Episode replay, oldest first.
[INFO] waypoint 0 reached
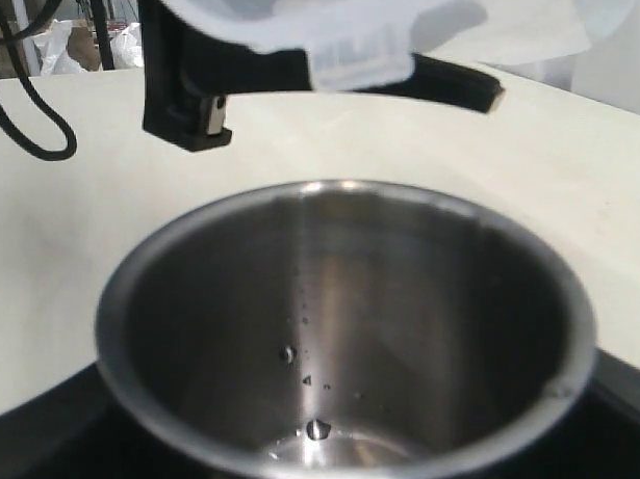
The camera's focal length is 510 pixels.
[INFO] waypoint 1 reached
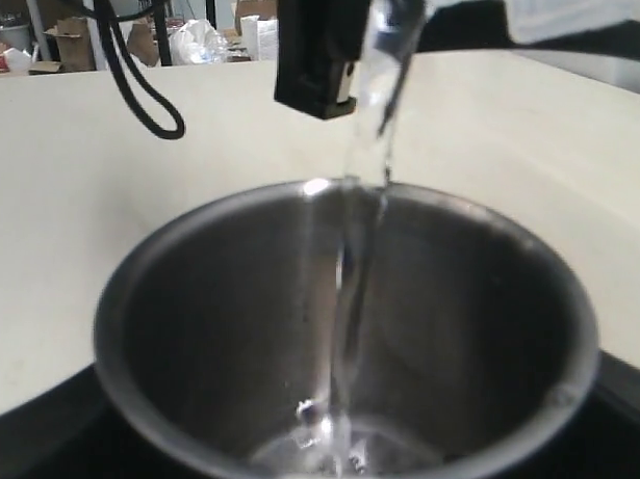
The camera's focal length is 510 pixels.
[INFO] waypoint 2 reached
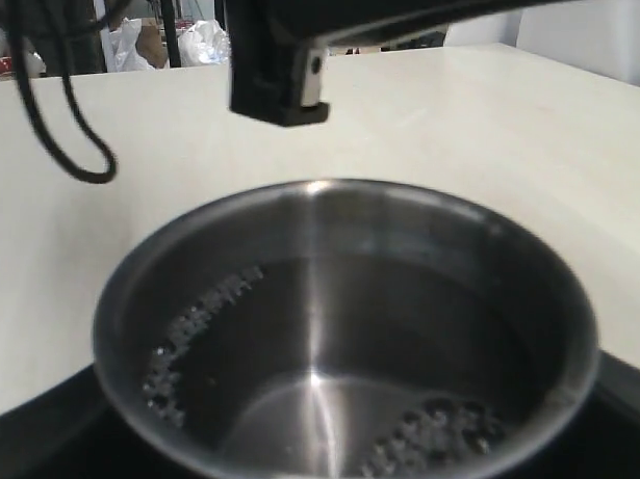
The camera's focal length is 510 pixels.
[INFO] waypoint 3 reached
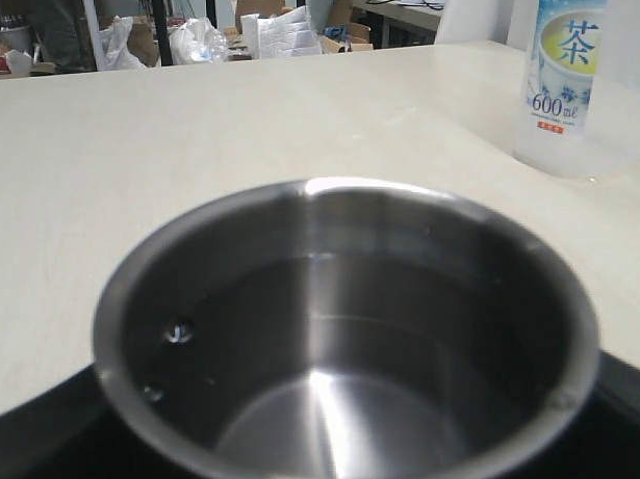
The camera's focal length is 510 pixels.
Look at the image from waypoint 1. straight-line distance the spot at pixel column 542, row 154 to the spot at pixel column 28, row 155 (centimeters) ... 32.9
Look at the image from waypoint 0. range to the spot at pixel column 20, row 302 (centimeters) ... 20.3
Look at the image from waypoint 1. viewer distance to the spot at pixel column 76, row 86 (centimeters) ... 46.3
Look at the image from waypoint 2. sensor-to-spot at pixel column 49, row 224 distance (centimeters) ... 25.6
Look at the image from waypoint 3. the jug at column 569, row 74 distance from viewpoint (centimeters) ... 26.6
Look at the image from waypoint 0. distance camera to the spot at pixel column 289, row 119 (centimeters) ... 39.2
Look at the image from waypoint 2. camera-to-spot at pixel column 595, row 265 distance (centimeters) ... 22.1
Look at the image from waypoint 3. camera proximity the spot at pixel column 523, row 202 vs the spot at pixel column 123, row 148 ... spot at pixel column 523, row 202
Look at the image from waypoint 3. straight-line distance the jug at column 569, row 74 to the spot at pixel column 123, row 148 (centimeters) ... 27.1
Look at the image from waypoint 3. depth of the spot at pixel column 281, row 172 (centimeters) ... 30.4
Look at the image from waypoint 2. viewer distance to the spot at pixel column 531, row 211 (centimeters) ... 26.3
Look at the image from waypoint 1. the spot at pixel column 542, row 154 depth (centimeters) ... 33.1
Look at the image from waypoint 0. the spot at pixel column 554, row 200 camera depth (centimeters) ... 28.0
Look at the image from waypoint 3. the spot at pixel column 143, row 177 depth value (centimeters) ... 30.1
